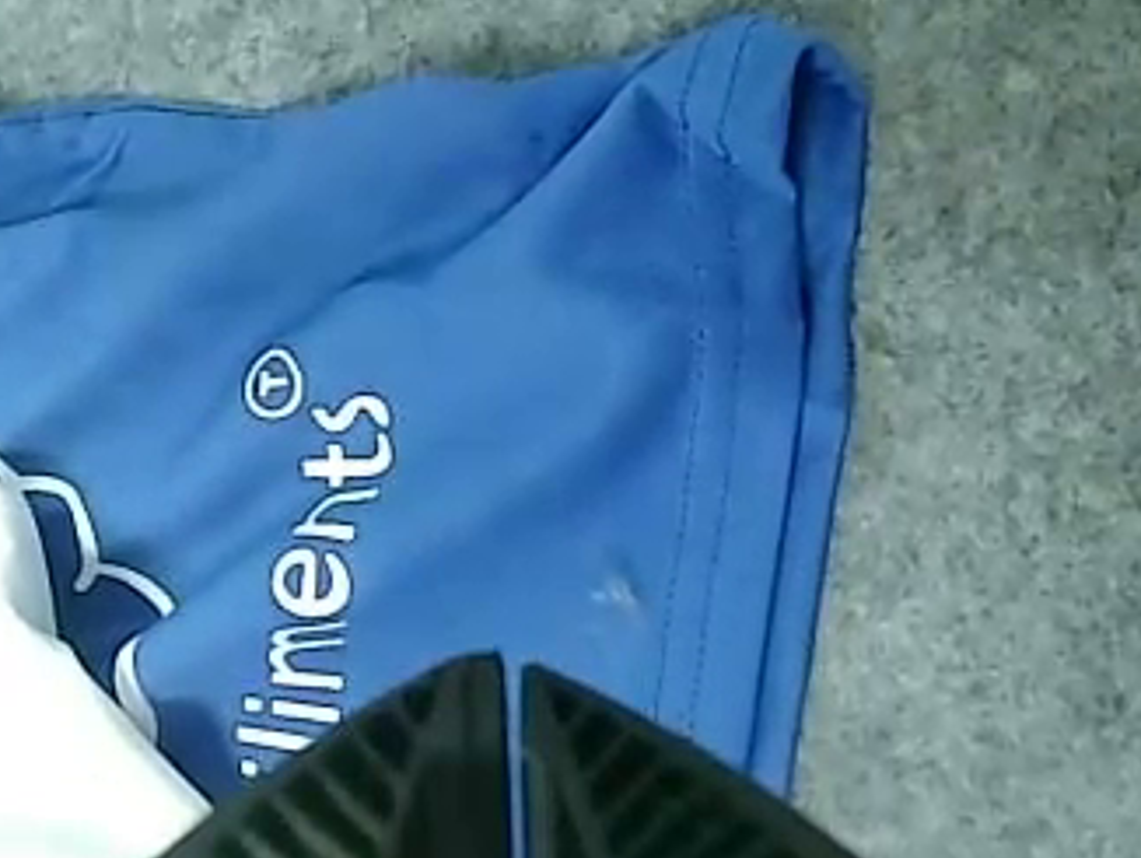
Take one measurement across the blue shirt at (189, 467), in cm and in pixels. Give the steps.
Real size ≈ 11.7 cm
Opposite edges: (177, 760), (205, 105)
Apparent size = √((205 − 177)² + (760 − 105)²) = 656 px
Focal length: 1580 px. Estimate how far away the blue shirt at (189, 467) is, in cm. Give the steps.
Depth = focal length × real size / apparent size = 1580 × 11.7 / 656 = 28.2 cm
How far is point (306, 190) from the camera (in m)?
0.27
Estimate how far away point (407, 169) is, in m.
0.27
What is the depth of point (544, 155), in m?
0.26
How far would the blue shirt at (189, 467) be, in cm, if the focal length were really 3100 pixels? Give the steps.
Depth = focal length × real size / apparent size = 3100 × 11.7 / 656 = 55.3 cm
